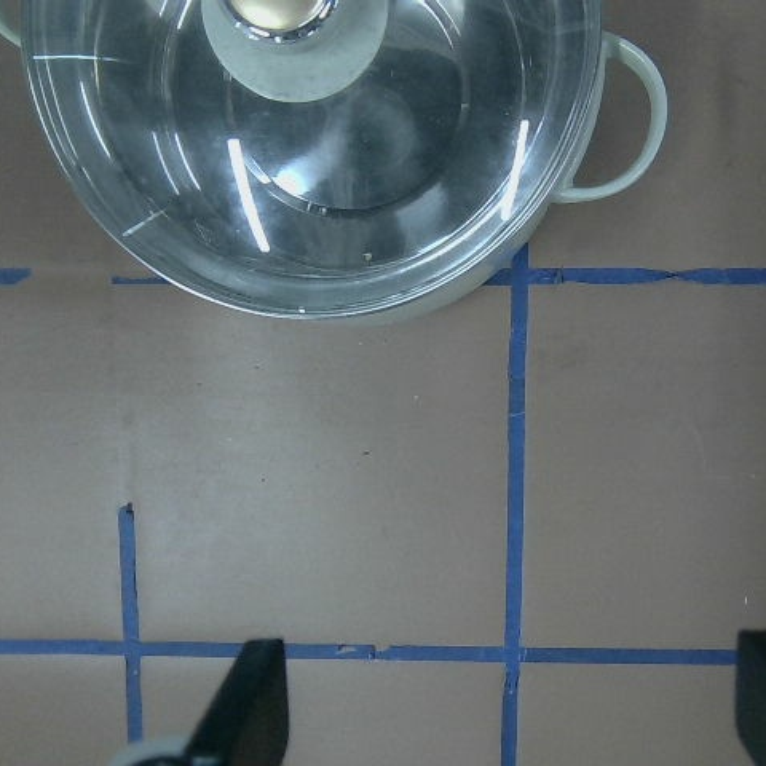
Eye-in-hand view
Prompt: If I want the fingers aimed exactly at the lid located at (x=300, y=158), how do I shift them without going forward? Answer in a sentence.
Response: The move is 3.9 in to the left and 6.3 in up.

